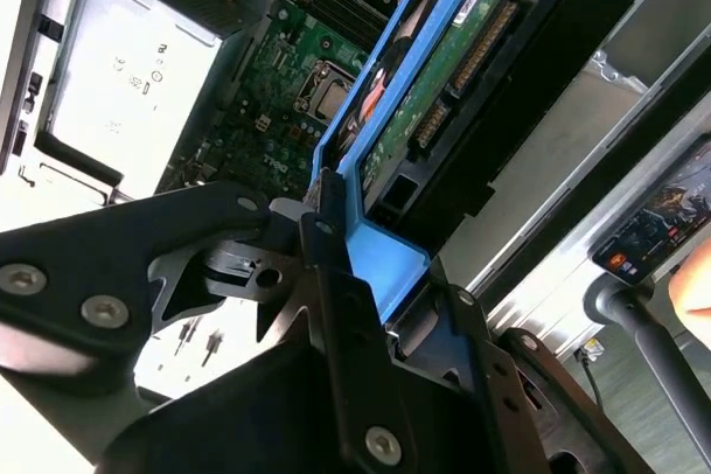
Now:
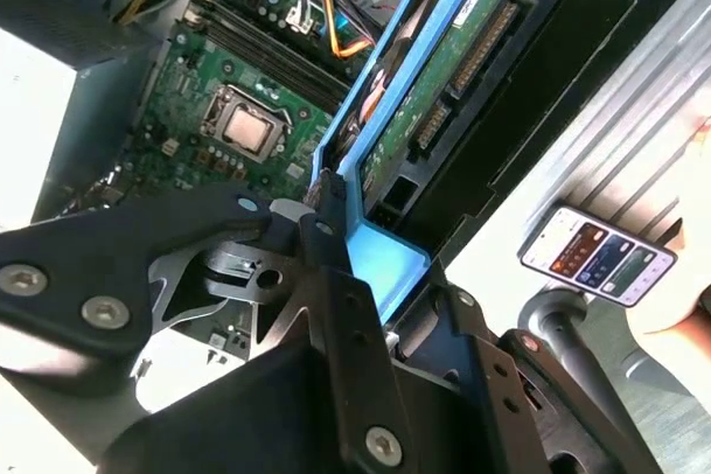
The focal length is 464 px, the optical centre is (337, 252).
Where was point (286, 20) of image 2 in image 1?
out of view
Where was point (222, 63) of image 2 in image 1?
[321, 39]
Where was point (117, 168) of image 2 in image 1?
[204, 145]
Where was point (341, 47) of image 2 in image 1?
hidden
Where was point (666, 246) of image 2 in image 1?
out of view
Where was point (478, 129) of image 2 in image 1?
moved
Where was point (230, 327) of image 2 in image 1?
hidden
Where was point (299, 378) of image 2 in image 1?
on the gripper
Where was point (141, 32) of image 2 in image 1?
[243, 8]
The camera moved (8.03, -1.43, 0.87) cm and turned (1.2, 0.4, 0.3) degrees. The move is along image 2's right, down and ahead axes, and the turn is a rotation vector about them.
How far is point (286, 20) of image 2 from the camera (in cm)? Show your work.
Match in image 1: out of view, so can't triangulate
Estimated depth ≈ 35.7 cm
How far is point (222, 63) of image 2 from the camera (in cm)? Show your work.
Match in image 1: (321, 39)
Lens distortion: small
Without the rotation = (321, 39) rotated by (-1.2, -0.4, -0.3) degrees = (317, 51)
Shift in x = 317 - 222 = 95 px
Pixels from centre = 317 - 337 = -20 px
Depth = (focal length * move right - pixels from centre * move ahead) / shift = (464 * 8.03 - (-20) * 0.87) / 95 = (3725.92 - (-17.4)) / 95 = 3743.32 / 95 = 39.4 cm
